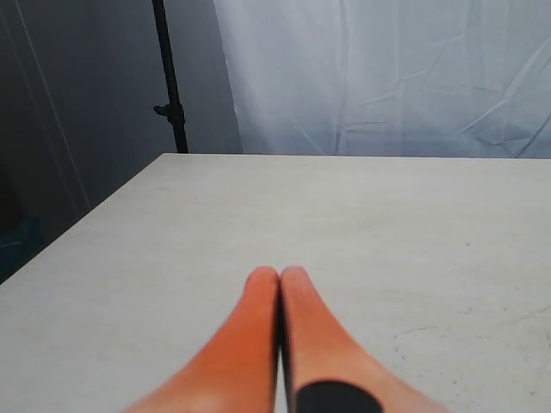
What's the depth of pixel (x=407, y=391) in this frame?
Around 6.4 cm.
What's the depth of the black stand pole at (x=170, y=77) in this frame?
Around 78.0 cm.
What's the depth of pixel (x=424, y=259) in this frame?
Around 44.2 cm.
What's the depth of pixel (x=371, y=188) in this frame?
Around 59.3 cm.
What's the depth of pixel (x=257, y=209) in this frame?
Around 57.2 cm.
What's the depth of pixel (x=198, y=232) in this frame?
Around 53.3 cm.
